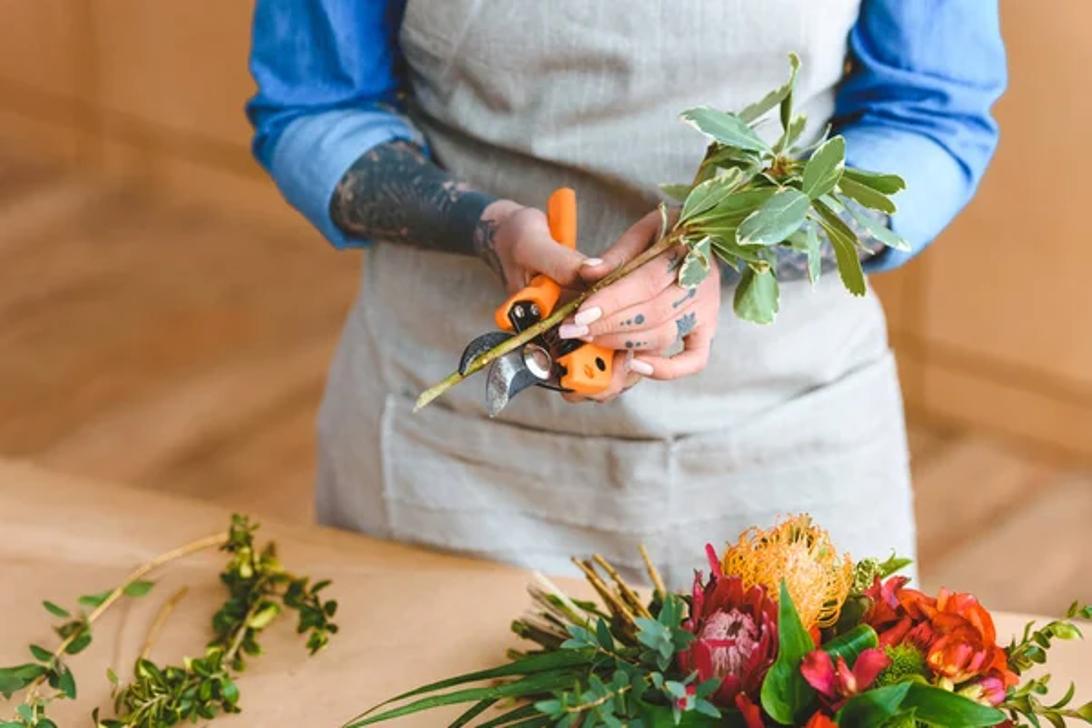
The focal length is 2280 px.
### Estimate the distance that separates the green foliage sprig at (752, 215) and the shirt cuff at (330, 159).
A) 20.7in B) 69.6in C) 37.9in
A) 20.7in

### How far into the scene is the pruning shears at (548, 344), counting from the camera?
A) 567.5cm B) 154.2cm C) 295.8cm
B) 154.2cm

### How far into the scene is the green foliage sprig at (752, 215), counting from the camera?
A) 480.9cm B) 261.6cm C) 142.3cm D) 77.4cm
C) 142.3cm

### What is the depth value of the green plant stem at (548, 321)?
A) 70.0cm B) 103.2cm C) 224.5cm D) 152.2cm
D) 152.2cm

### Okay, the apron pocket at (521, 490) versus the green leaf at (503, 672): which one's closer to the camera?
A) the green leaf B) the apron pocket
A) the green leaf

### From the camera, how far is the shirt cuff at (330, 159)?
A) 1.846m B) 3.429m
A) 1.846m

